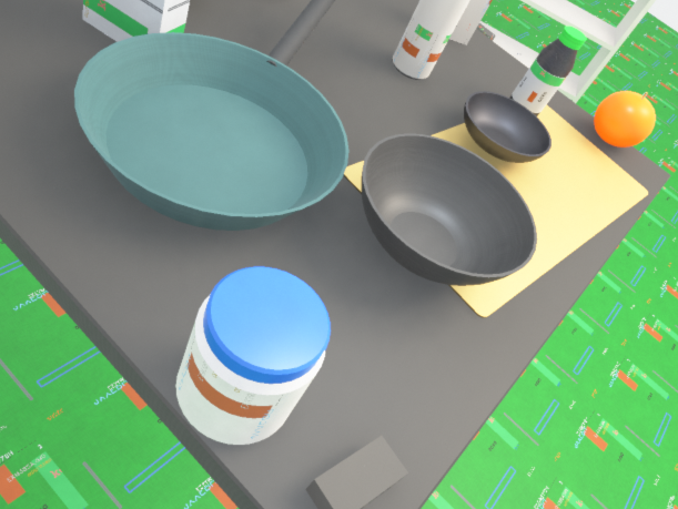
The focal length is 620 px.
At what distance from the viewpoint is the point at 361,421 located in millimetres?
450

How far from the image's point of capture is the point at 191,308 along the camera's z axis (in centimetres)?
45.9

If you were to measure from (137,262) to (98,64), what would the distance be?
0.191 meters

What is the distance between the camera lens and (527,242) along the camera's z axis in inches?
22.18

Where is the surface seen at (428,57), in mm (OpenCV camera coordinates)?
(112, -245, 763)

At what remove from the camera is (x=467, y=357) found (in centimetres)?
52.5

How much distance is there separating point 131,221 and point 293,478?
237mm

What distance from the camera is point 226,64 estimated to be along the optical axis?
0.623 meters

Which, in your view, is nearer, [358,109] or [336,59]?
[358,109]

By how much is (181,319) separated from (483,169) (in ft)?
1.092

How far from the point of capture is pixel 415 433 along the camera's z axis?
0.460 m

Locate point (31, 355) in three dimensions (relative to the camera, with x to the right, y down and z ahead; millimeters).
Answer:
(-667, 219, 1333)

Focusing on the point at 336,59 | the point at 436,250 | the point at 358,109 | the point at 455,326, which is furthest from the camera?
the point at 336,59

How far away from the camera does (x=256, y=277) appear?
0.374m

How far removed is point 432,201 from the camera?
623 mm

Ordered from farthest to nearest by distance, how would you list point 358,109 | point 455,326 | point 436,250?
point 358,109
point 436,250
point 455,326

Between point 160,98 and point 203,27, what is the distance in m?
0.155

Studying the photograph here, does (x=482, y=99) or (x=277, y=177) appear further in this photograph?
(x=482, y=99)

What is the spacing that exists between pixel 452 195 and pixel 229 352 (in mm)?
355

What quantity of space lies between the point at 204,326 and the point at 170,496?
104.3 centimetres

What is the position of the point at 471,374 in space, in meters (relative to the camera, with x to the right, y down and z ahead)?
(0.110, 0.100, 0.514)

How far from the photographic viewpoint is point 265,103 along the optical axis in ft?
2.082
